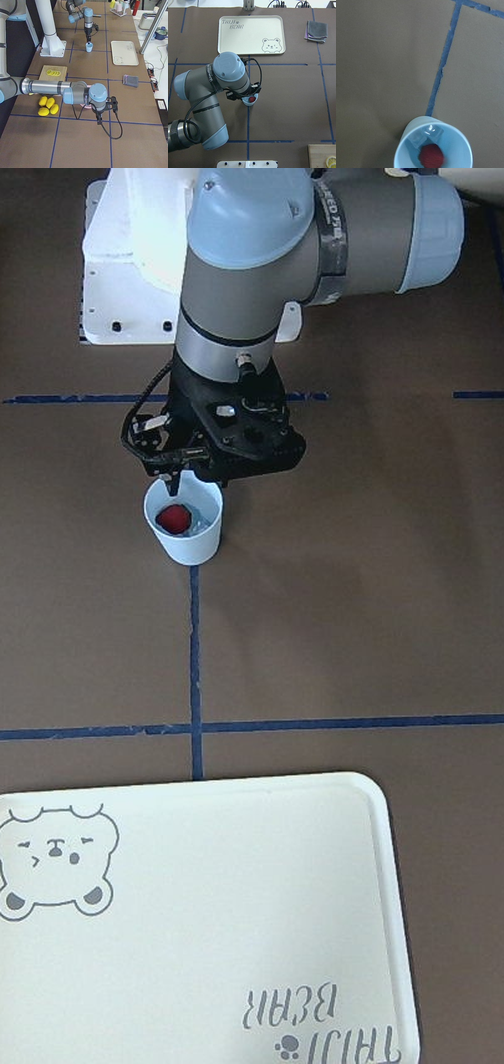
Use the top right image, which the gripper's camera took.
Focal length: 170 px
The distance of the dark red strawberry at (431, 157) from the point at (355, 80) is about 5.7 inches.
The estimated depth of the dark red strawberry at (431, 157) from the camera is 8.8 inches.
From the viewpoint of this photo, the point at (355, 80) is 9.2 inches away.
